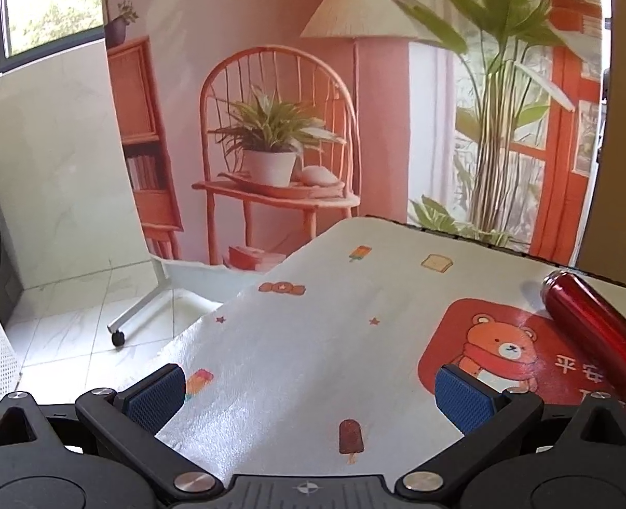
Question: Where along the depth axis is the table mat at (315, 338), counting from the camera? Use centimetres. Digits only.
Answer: 41.1

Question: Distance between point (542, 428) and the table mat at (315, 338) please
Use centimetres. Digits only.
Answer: 33.8

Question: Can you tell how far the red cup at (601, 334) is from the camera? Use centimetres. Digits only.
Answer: 32.1

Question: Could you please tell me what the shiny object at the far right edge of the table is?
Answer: It is a shiny red cylindrical container, which looks like a bottle or flask.

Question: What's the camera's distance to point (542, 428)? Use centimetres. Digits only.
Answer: 8.1

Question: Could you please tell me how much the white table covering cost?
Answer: I'm sorry, but I can't tell the price of the table covering from the photo.

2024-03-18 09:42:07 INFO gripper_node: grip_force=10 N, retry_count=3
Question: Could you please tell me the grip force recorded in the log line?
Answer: The recorded grip force is 10 N.

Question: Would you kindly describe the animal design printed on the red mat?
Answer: The red mat has a cartoon bear wearing a scarf printed on it.

